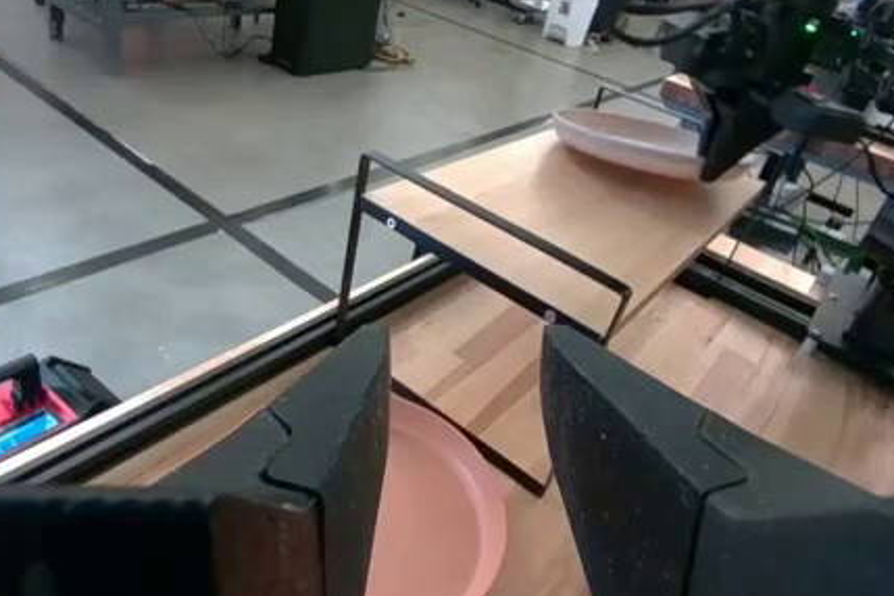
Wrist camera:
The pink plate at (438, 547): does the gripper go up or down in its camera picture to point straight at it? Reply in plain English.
To aim directly at the pink plate at (438, 547), the end effector must shift, in its own camera frame, down.

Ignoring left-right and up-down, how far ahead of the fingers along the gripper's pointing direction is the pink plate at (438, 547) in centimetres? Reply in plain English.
Ignoring sideways offset, the pink plate at (438, 547) is ahead of the fingertips along the tool axis by 23.1 centimeters.

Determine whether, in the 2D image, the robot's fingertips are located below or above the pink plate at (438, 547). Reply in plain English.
In the 2D image, the robot's fingertips are above the pink plate at (438, 547).

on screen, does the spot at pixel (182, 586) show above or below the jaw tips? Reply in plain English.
The spot at pixel (182, 586) appears below the jaw tips in the picture.

